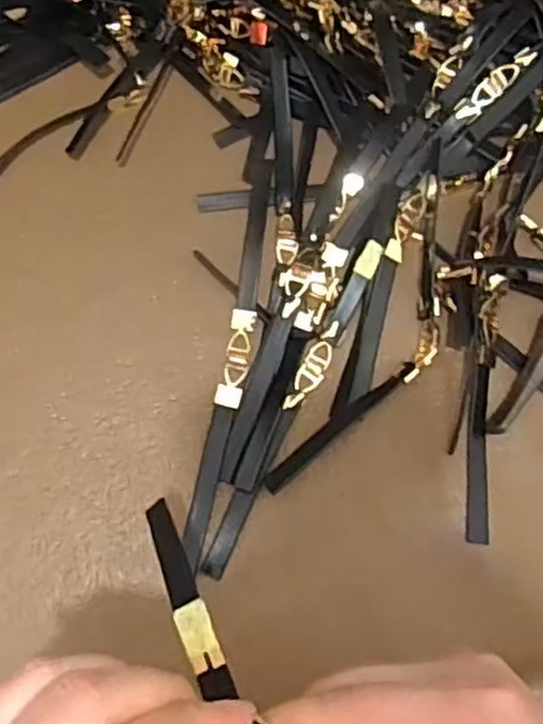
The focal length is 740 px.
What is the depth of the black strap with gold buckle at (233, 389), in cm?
37.2
